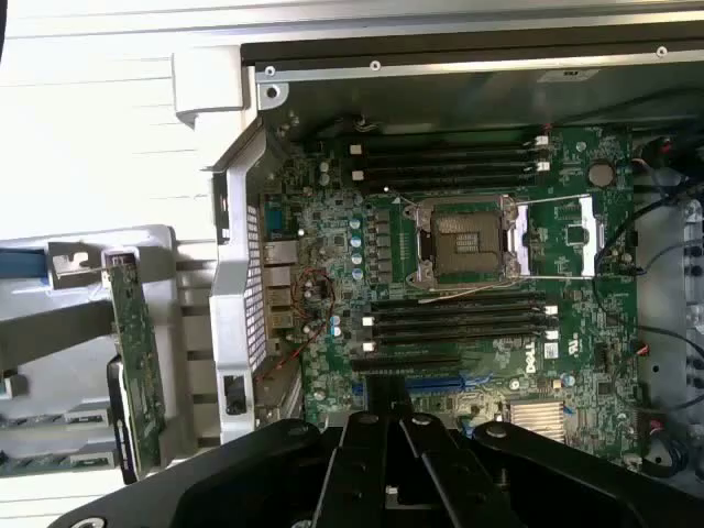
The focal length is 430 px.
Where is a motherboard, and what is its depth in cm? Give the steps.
Position in the image: (429, 257)
Edge pixels: (444, 133), (454, 419)
Apparent span = √((454 − 444)² + (419 − 133)²) = 286 px
Physical span ≈ 24.1 cm
Distance = focal length × physical span ÷ apparent span = 430 × 24.1 ÷ 286 = 36.2 cm
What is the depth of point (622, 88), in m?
0.270
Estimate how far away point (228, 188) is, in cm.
22.4
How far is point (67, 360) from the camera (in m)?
0.369
